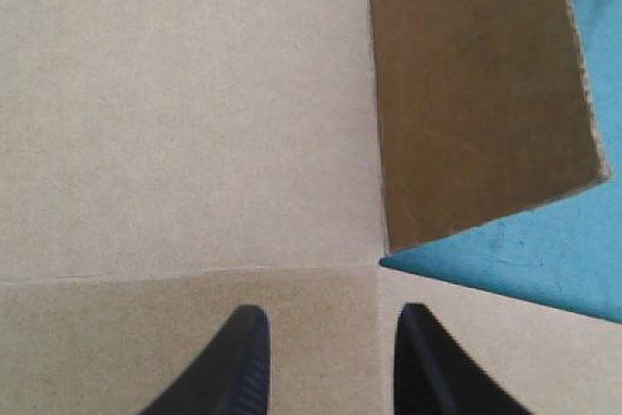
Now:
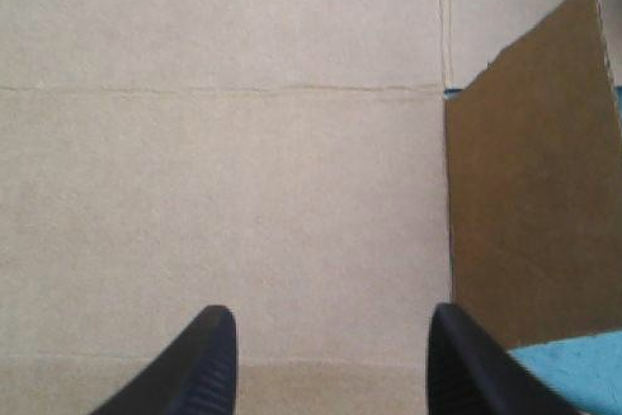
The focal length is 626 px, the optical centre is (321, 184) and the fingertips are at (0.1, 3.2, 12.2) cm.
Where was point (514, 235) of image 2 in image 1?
[445, 111]
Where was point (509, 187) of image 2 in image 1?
[438, 59]
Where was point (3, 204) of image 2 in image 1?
out of view
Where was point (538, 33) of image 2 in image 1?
out of view
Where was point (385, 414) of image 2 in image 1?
[313, 319]
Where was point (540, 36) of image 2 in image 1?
out of view
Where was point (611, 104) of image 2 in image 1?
out of view
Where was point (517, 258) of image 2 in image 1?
[448, 136]
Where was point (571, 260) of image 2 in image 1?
[506, 129]
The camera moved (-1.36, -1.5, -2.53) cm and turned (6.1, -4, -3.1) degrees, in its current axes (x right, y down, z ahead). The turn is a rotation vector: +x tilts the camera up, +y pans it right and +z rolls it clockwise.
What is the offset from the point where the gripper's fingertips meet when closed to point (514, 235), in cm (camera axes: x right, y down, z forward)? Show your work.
In image 1: (445, 111)
Lens distortion: small
With the camera's turn undone = (445, 111) rotated by (-6.1, 4, 3.1) degrees = (492, 185)
Disparity in y = 185 − 235 = -50 px
Pixels from centre = 185 − 184 = 1 px
Depth = (focal length × move down − pixels from centre × move ahead) ÷ disparity = (626 × (-1.5) − 1 × (-2.53)) ÷ (-50) = (-939 − (-2.53)) ÷ (-50) = -936.47 ÷ (-50) = 18.7 cm
Right of the camera = (x − centre x) × depth ÷ focal length = (514 − 321) × 18.7 ÷ 626 = 5.8 cm
Down from the camera = (y − centre y) × depth ÷ focal length = (235 − 184) × 18.7 ÷ 626 = 1.5 cm
Offset = (right, down, depth) − fingertips = (5.8, 1.5, 18.7) − (0.1, 3.2, 12.2) = (5.7, -1.7, 6.5) cm
Between the fingers? no
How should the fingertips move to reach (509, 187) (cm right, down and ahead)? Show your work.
In image 1: (438, 59)
Lens distortion: small
With the camera's turn undone = (438, 59) rotated by (-6.1, 4, 3.1) degrees = (487, 133)
Disparity in y = 133 − 187 = -54 px
Pixels from centre = 133 − 184 = -51 px
Depth = (focal length × move down − pixels from centre × move ahead) ÷ disparity = (626 × (-1.5) − (-51) × (-2.53)) ÷ (-54) = (-939 − 129.03) ÷ (-54) = -1068.03 ÷ (-54) = 19.8 cm
Right of the camera = (x − centre x) × depth ÷ focal length = (509 − 321) × 19.8 ÷ 626 = 5.9 cm
Down from the camera = (y − centre y) × depth ÷ focal length = (187 − 184) × 19.8 ÷ 626 = 0.1 cm
Offset = (right, down, depth) − fingertips = (5.9, 0.1, 19.8) − (0.1, 3.2, 12.2) = (5.8, -3.1, 7.6) cm
Between the fingers? no
